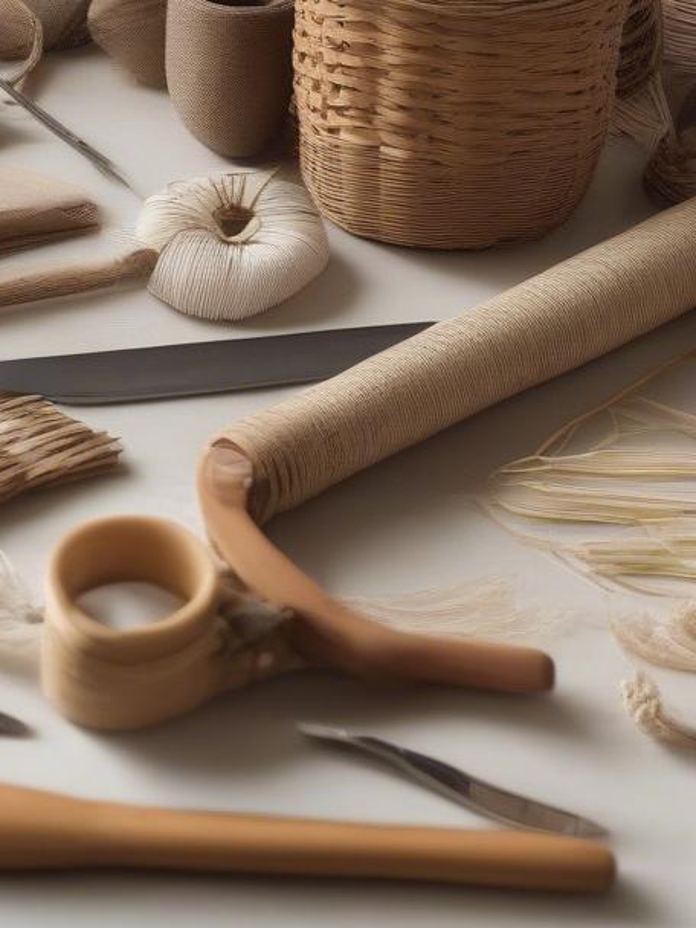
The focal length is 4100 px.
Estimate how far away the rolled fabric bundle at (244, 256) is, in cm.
121.6
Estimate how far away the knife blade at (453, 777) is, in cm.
105.2
